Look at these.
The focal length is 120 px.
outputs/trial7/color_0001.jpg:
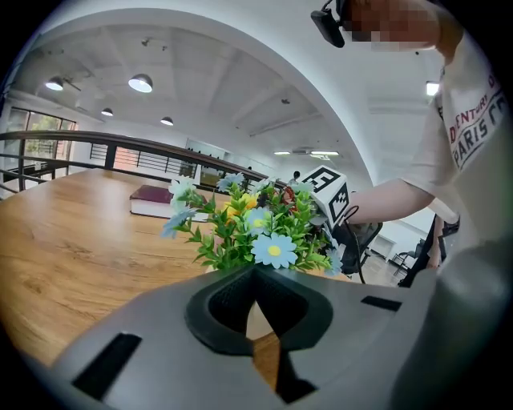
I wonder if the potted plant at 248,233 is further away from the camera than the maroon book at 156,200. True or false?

false

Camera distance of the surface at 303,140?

approximately 431 cm

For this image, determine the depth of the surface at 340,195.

approximately 17 cm

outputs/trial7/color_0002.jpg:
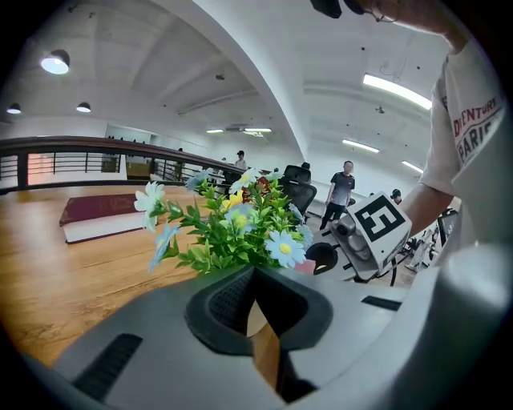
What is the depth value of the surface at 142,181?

approximately 57 cm

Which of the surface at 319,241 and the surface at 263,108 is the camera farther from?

the surface at 263,108

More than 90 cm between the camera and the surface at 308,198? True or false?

true

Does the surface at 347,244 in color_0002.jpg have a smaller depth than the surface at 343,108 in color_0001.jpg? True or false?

true

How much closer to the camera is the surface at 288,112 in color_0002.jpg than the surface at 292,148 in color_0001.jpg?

348 cm

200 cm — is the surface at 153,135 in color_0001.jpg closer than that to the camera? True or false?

false

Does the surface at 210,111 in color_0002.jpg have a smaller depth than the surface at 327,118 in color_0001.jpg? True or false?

false

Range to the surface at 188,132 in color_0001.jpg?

approximately 455 cm

